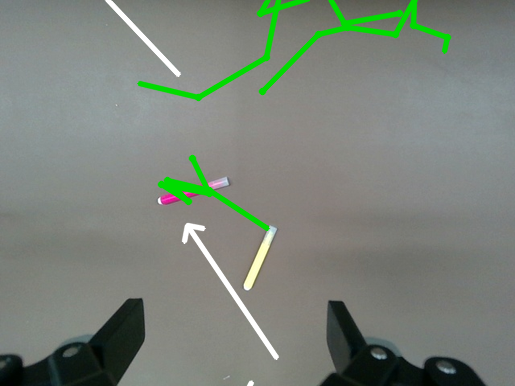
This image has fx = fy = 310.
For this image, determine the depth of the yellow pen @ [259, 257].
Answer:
It's roughly 58.3 centimeters from the lens.
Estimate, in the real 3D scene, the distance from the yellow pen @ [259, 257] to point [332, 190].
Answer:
approx 18.4 centimeters
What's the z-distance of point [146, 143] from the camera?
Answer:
Close to 56.0 centimeters.
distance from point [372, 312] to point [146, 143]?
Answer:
They're about 53.3 centimeters apart.
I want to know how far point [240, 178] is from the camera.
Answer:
Depth: 56.6 centimeters.
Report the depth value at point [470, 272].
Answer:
I'd estimate 58.2 centimeters.
